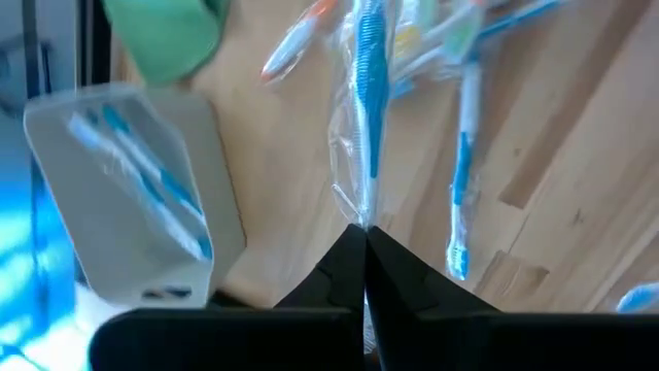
How far away does the surface at 194,210 sit from the point where this was shot in cm? No need to be exact.
Approximately 32 centimeters.

i need the depth for the white plastic bin at 93,211
Answer in cm. No need to be exact.
Its depth is about 32 centimeters.

Tell me how far into the scene the folded green cloth at 165,37 sits, measured from the camera. Answer in cm. No need to be exact.
Looks like 29 centimeters.

What's the distance from my viewpoint to the surface at 594,244 in cm? No need to be exact.
Depth: 25 centimeters.

Compared with the surface at 282,204, is the surface at 599,55 farther from the camera? (Y/N)
N

the camera and the surface at 489,36 more than 30 centimeters apart? (Y/N)
N

